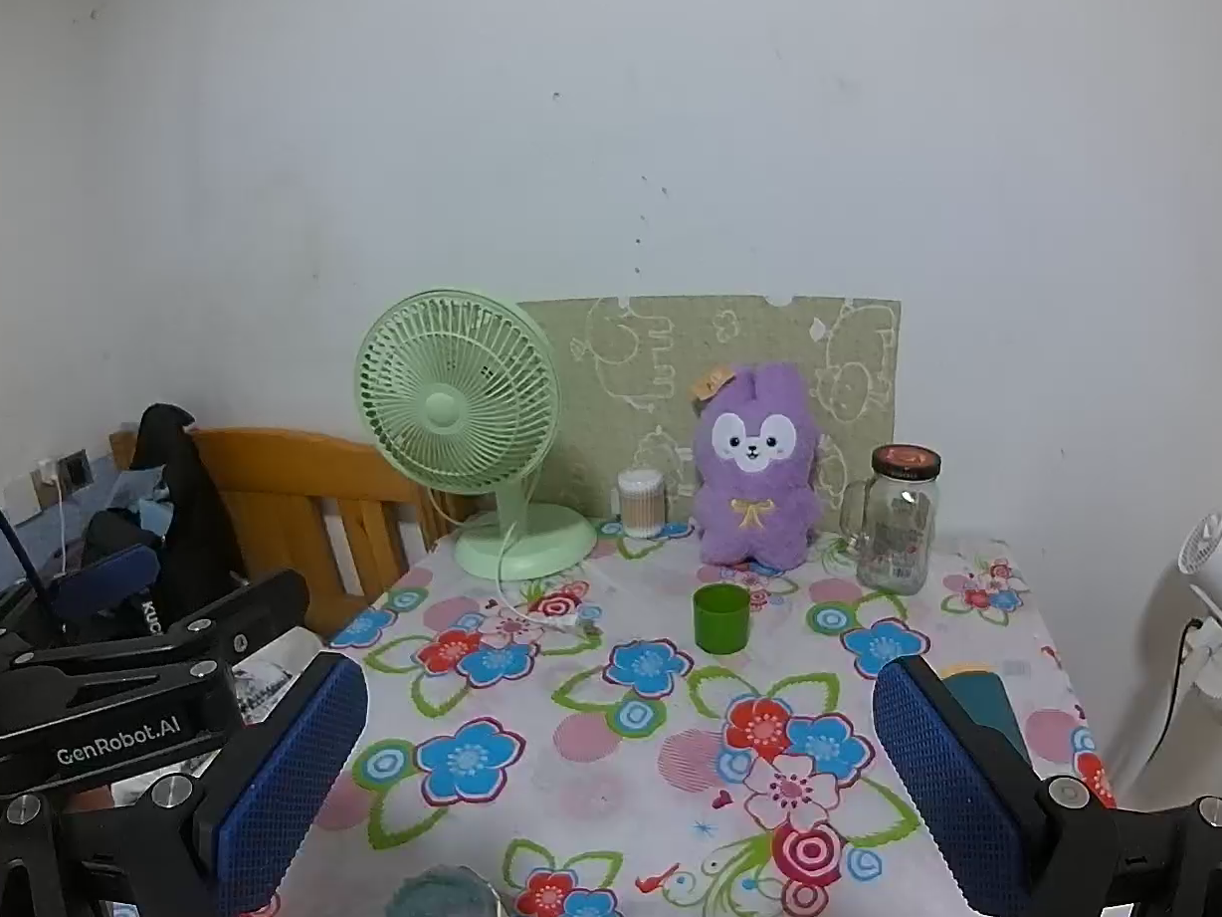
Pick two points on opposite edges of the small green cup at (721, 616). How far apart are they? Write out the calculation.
Physical span ≈ 6.6 cm
Opposite edges: (721, 583), (721, 654)
Apparent span = 654 - 583 = 71 px
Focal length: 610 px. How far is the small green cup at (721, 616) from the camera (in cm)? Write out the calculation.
Depth = focal length * physical span / apparent span = 610 * 6.6 / 71 = 56.7 cm
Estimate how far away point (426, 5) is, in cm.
59.8
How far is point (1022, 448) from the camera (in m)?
0.62
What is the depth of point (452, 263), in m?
0.74
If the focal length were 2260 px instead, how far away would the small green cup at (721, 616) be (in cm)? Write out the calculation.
Depth = focal length * physical span / apparent span = 2260 * 6.6 / 71 = 210.1 cm
